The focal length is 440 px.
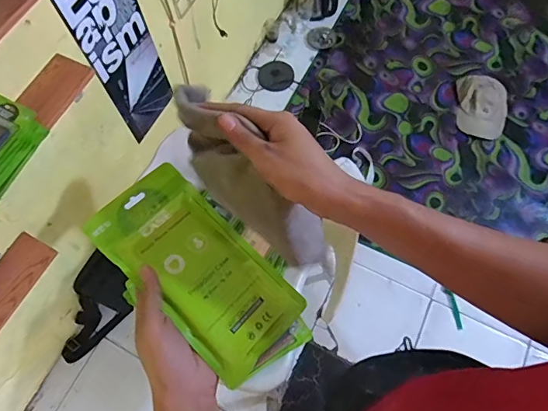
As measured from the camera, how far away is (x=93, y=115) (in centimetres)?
106.9

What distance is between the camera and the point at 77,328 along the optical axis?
140.7 cm

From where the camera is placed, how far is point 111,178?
1.239 metres

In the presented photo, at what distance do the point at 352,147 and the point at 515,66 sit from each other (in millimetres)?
788

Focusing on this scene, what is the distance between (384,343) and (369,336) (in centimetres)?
4.6

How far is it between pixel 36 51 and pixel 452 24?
1.697 meters

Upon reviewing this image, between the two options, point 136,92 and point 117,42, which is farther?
point 136,92

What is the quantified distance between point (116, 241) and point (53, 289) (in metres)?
0.915

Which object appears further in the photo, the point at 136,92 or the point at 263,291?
the point at 136,92

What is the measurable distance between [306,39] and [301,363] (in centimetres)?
126.3

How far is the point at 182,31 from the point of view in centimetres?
126.5

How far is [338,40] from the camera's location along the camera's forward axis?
186.2cm

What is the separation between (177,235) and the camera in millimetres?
441

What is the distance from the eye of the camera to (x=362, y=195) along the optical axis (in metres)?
0.367

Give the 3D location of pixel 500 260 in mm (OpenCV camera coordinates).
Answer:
(178, 43, 364)

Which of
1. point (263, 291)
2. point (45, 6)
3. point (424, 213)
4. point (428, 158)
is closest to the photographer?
point (424, 213)

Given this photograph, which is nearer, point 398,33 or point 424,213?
point 424,213

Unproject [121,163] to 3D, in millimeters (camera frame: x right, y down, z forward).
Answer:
(-445, -122, 1253)

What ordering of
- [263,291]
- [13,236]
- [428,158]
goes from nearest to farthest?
[263,291], [13,236], [428,158]

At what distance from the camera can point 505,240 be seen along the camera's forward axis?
14.73 inches

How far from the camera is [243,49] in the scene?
1.747 meters

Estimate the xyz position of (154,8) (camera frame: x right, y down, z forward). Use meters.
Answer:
(-0.312, -0.510, 1.097)

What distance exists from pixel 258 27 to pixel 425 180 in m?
0.901
